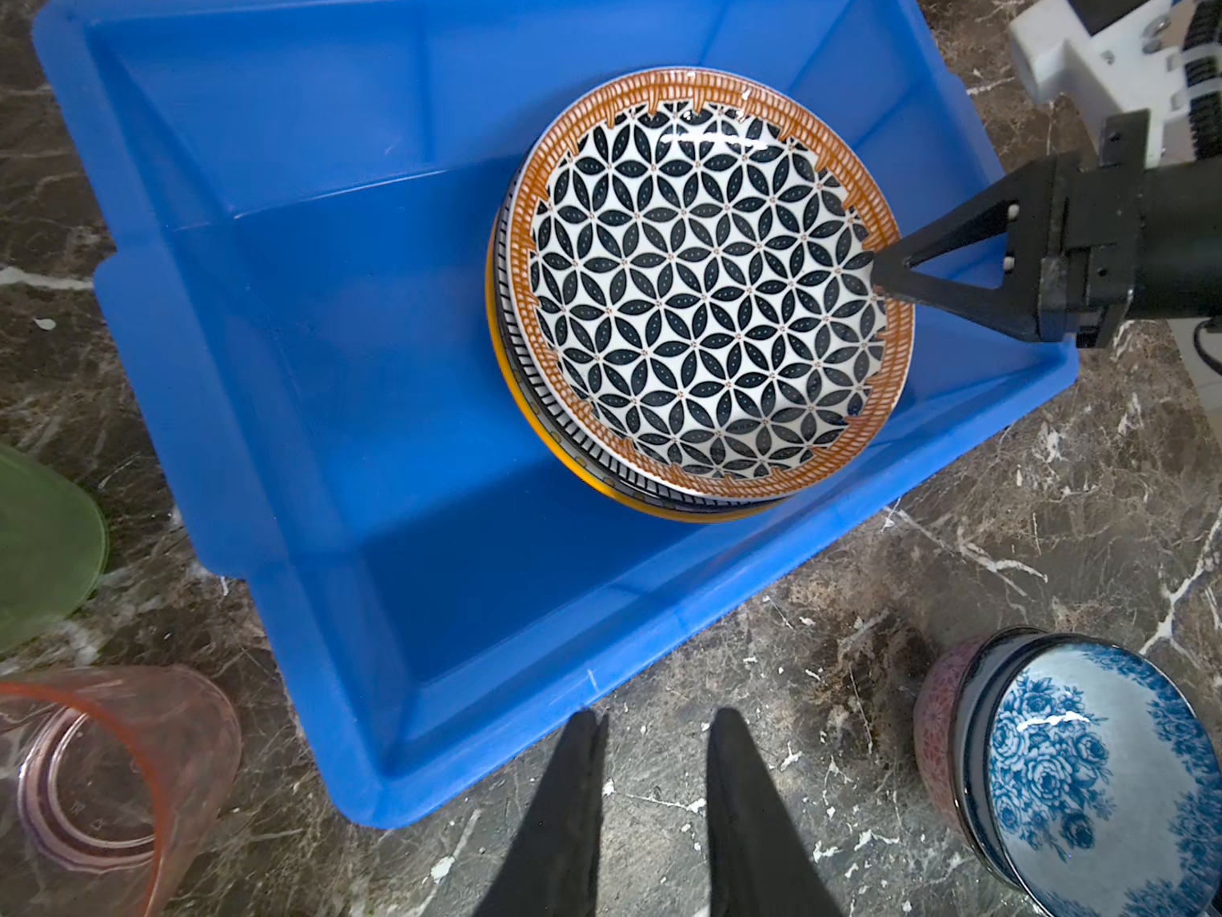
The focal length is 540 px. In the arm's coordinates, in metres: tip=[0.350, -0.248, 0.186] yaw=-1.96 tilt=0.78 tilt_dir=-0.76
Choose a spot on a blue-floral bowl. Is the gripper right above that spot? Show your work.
Blue-floral bowl: pixel (1098, 770)
Where the gripper would land: (562, 676)
Error right in the picture ≈ 0.292 m
Error up in the picture ≈ -0.064 m
Picture right, in the arm's axes = (cos(yaw), sin(yaw)) = (cos(-1.96), sin(-1.96)) = (-0.379, -0.925)
Picture up, in the arm's axes = (-sin(yaw), cos(yaw)) = (0.925, -0.379)
Move = error right × picture right + error up × picture up = 0.292 × (-0.379, -0.925) + (-0.064) × (0.925, -0.379) = (-0.170, -0.246) m
New position = tip + move = (0.350, -0.248) + (-0.170, -0.246) = (0.180, -0.494) m
Distance to move = √((-0.170)² + (-0.246)²) = 0.299 m
Lined up (within 0.02 m)? 0.299 ≥ 0.02, so no
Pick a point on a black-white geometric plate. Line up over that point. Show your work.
Black-white geometric plate: pixel (706, 306)
Where the gripper would land: (562, 676)
Error right in the picture ≈ 0.080 m
Error up in the picture ≈ 0.156 m
Picture right, in the arm's axes = (cos(yaw), sin(yaw)) = (cos(-1.96), sin(-1.96)) = (-0.379, -0.925)
Picture up, in the arm's axes = (-sin(yaw), cos(yaw)) = (0.925, -0.379)
Move = error right × picture right + error up × picture up = 0.080 × (-0.379, -0.925) + 0.156 × (0.925, -0.379) = (0.114, -0.133) m
New position = tip + move = (0.350, -0.248) + (0.114, -0.133) = (0.464, -0.381) m
Distance to move = √(0.114² + (-0.133)²) = 0.175 m
Lined up to begin with (within 0.02 m)? 0.175 ≥ 0.02, so no
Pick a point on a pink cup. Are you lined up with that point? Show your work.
Pink cup: pixel (58, 778)
Where the gripper would land: (562, 676)
Error right in the picture ≈ -0.162 m
Error up in the picture ≈ -0.037 m
Picture right, in the arm's axes = (cos(yaw), sin(yaw)) = (cos(-1.96), sin(-1.96)) = (-0.379, -0.925)
Picture up, in the arm's axes = (-sin(yaw), cos(yaw)) = (0.925, -0.379)
Move = error right × picture right + error up × picture up = -0.162 × (-0.379, -0.925) + (-0.037) × (0.925, -0.379) = (0.027, 0.164) m
New position = tip + move = (0.350, -0.248) + (0.027, 0.164) = (0.377, -0.084) m
Distance to move = √(0.027² + 0.164²) = 0.166 m
Lined up (within 0.02 m)? 0.166 ≥ 0.02, so no
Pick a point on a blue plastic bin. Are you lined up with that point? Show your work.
Blue plastic bin: pixel (226, 374)
Where the gripper would land: (562, 676)
Error right in the picture ≈ -0.101 m
Error up in the picture ≈ 0.082 m
Picture right, in the arm's axes = (cos(yaw), sin(yaw)) = (cos(-1.96), sin(-1.96)) = (-0.379, -0.925)
Picture up, in the arm's axes = (-sin(yaw), cos(yaw)) = (0.925, -0.379)
Move = error right × picture right + error up × picture up = -0.101 × (-0.379, -0.925) + 0.082 × (0.925, -0.379) = (0.114, 0.062) m
New position = tip + move = (0.350, -0.248) + (0.114, 0.062) = (0.464, -0.186) m
Distance to move = √(0.114² + 0.062²) = 0.130 m
Lined up (within 0.02 m)? 0.130 ≥ 0.02, so no
